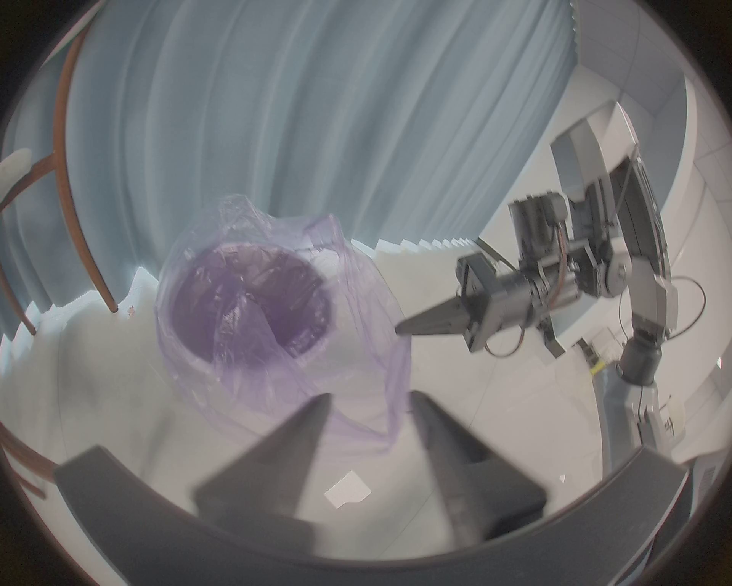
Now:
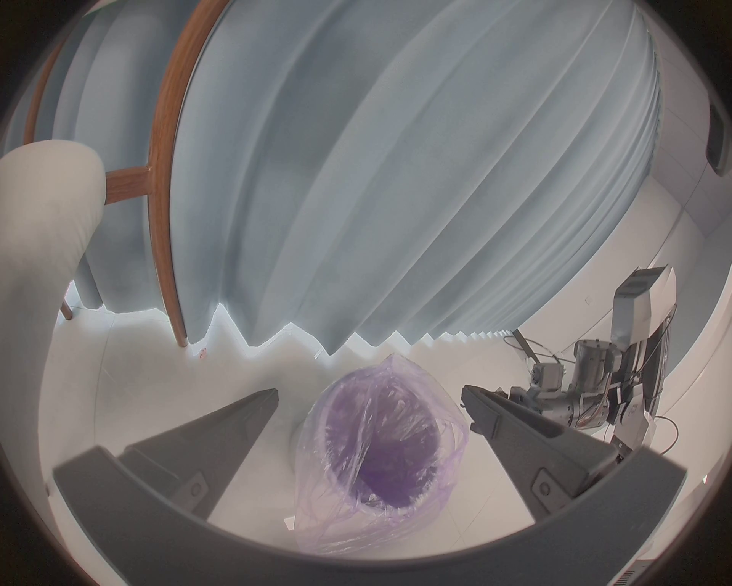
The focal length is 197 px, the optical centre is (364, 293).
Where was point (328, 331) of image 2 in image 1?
hidden
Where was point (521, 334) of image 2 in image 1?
[485, 243]
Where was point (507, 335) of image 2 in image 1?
[469, 244]
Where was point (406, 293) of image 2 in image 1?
[297, 190]
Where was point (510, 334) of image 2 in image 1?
[473, 244]
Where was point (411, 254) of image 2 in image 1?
[258, 133]
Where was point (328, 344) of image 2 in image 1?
hidden
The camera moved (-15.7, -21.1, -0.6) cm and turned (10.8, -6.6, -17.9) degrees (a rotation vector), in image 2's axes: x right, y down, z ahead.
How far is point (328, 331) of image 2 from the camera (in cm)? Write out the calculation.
Same point in image 1: hidden, so can't triangulate
Depth ≈ 52.6 cm
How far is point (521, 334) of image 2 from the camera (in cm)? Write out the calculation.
Same point in image 1: (485, 243)
Lens distortion: too large to triangulate
Depth ≈ 188.3 cm
